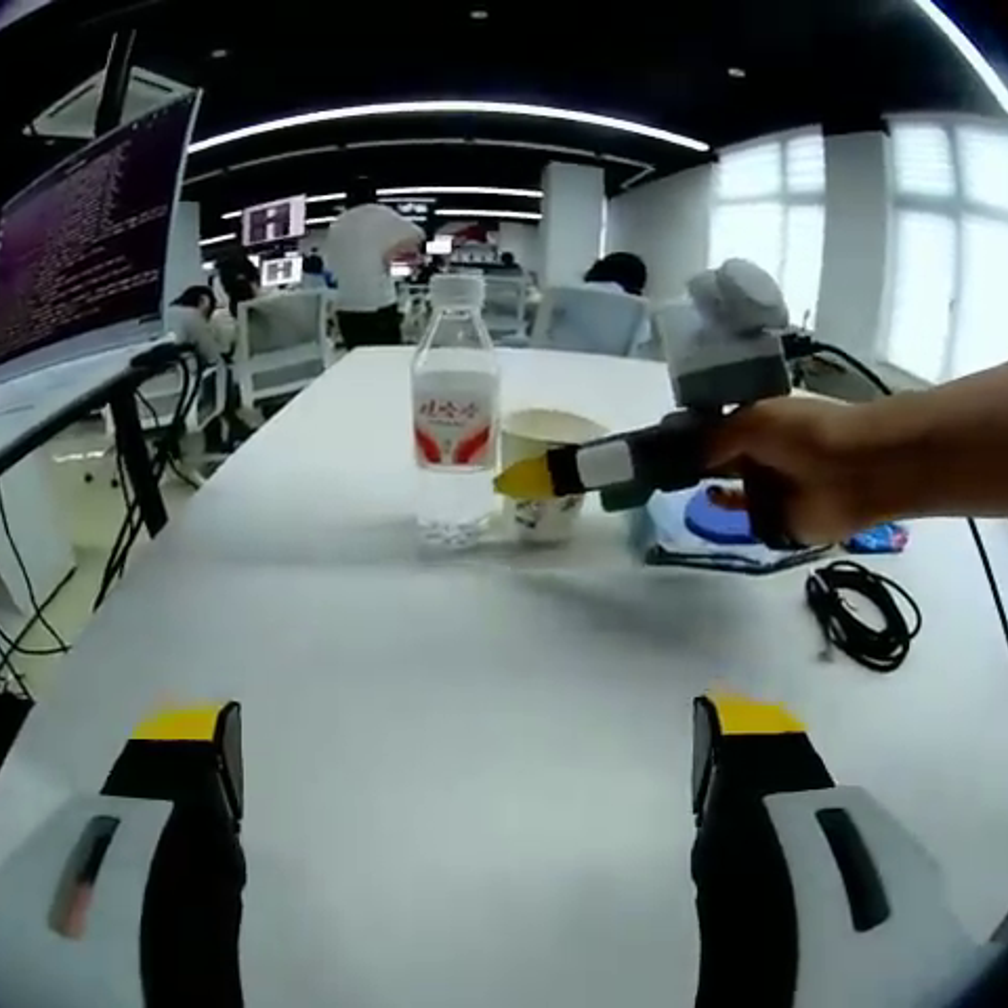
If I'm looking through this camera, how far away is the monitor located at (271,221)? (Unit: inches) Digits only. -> 99.1
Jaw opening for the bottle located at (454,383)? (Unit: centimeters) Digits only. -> 4.8
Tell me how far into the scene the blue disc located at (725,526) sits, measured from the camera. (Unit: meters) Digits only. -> 0.313
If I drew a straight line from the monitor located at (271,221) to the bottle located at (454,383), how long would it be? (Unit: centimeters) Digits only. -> 336.1
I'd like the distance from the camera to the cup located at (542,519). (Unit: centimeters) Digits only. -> 29.5
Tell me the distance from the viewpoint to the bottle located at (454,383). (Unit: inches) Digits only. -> 9.6
